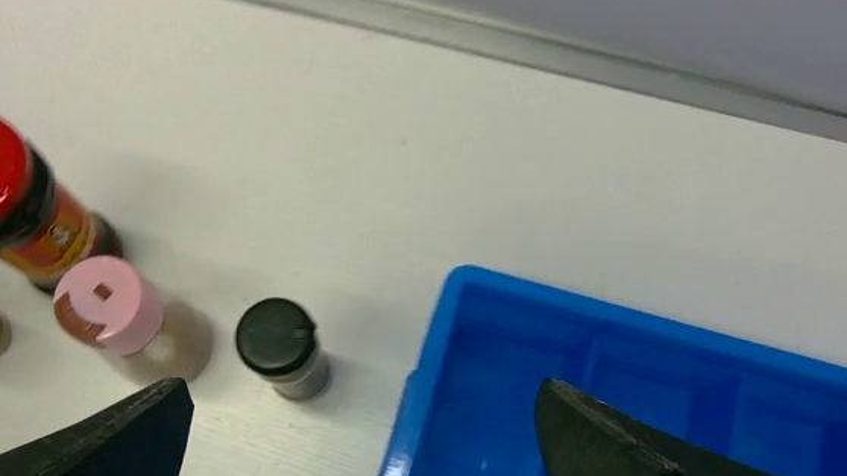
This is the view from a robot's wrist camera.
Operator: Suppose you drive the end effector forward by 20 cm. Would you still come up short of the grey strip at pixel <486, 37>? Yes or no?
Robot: yes
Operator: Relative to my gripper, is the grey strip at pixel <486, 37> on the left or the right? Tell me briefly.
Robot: From the hand's current position, the grey strip at pixel <486, 37> is to the right.
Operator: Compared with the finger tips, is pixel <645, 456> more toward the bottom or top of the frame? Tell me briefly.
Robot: Pixel <645, 456> is closer to the bottom edge than the finger tips.
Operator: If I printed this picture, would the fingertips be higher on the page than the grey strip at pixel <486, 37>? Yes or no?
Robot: No.
